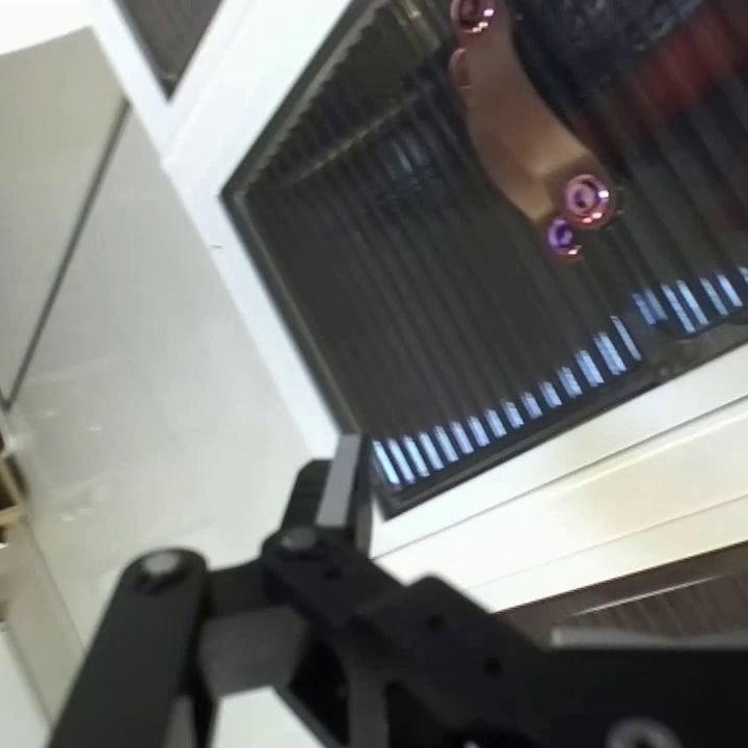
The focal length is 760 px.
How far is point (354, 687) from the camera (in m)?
0.098
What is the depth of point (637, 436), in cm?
29.4
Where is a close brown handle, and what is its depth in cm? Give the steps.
Location: (541, 164)
Opposite edges: (476, 152), (547, 109)
Span in pixels = √((547 - 476)² + (152 - 109)²) = 83 px
Physical span ≈ 3.0 cm
Distance = focal length × physical span / span in pixels = 760 × 3.0 / 83 = 27.5 cm
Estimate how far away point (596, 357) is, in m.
0.304
